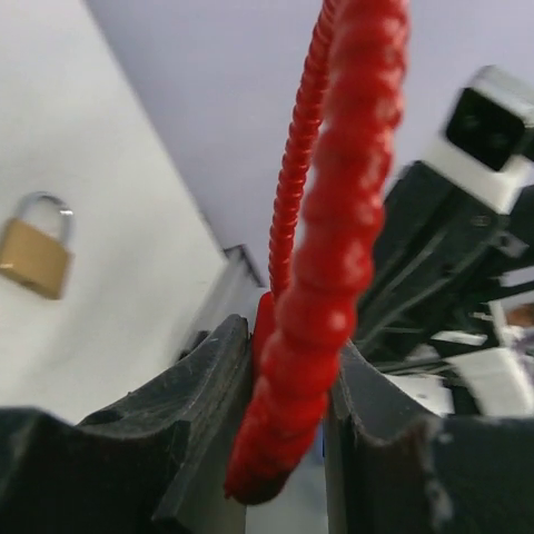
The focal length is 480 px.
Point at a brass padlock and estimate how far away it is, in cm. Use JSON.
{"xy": [35, 256], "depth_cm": 42.2}
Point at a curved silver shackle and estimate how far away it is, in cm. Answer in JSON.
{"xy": [40, 195], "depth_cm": 46.1}
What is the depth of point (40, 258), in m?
0.428
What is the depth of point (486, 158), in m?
0.260
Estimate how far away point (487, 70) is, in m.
0.252
